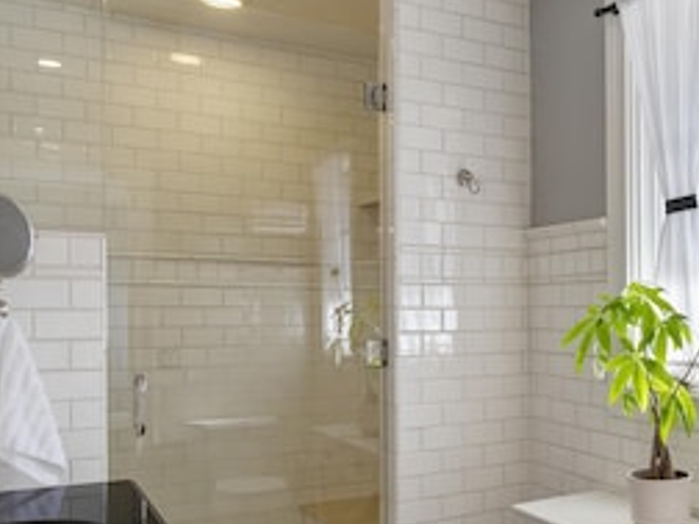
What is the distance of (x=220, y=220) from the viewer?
344 cm

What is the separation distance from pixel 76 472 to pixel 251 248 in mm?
1139

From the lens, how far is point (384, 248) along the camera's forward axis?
2916 millimetres

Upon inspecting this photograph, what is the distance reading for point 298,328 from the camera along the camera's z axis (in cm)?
334

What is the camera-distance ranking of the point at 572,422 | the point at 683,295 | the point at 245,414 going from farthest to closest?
the point at 245,414, the point at 572,422, the point at 683,295

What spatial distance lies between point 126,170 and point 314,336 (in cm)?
90

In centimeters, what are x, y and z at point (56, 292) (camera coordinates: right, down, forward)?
(-83, 10, 268)

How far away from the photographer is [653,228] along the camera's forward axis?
2.38 meters

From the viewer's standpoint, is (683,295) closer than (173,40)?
Yes

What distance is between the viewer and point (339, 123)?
3.26 meters

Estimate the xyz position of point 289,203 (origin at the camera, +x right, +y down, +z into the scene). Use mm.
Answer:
(-208, -228, 3412)

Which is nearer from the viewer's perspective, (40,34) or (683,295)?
(683,295)

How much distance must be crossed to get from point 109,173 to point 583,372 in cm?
172

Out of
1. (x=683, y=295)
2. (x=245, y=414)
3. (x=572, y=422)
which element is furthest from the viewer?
(x=245, y=414)

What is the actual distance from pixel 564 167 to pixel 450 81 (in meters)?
0.51

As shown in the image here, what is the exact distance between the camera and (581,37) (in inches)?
108

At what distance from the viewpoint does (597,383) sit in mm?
2524

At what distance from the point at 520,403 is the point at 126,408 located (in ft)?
4.65

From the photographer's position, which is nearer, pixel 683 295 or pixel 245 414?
pixel 683 295

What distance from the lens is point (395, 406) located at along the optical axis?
9.16 feet

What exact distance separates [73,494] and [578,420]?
1.51 meters

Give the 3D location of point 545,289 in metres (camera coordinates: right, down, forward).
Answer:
(0.72, 0.10, 2.86)

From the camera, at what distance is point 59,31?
2921 mm
